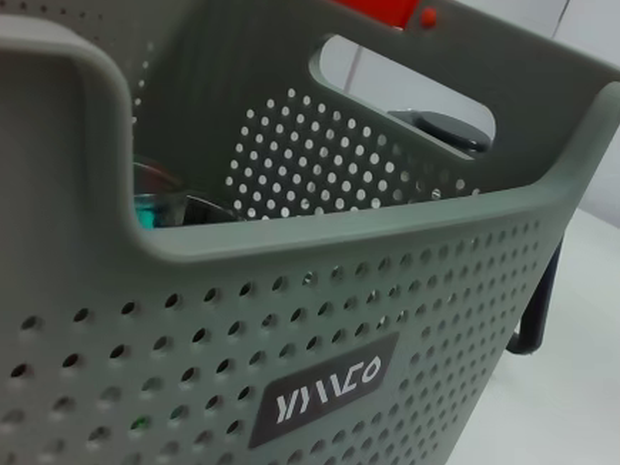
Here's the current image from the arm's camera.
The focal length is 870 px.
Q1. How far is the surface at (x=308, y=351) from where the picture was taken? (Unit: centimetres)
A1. 22

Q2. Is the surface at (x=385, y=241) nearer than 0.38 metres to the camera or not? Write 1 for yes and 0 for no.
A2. 1

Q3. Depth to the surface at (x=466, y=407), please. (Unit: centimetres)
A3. 36

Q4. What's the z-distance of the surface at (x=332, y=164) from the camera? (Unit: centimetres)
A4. 45

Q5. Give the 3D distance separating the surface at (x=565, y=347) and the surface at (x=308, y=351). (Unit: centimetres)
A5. 39

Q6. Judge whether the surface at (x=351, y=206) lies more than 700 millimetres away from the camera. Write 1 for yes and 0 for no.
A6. 0

